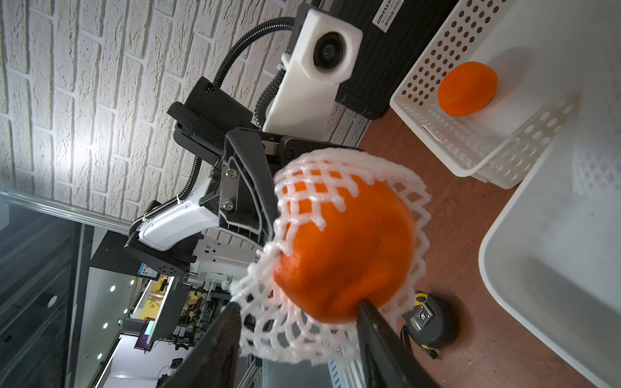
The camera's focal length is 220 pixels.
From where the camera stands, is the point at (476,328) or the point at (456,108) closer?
The nearer one is the point at (476,328).
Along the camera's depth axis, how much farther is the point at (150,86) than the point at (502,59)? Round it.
The point at (150,86) is 25cm farther back.
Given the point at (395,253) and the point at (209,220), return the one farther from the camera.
The point at (209,220) is further.
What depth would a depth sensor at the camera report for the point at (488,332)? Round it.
The point at (488,332) sits about 26cm away.
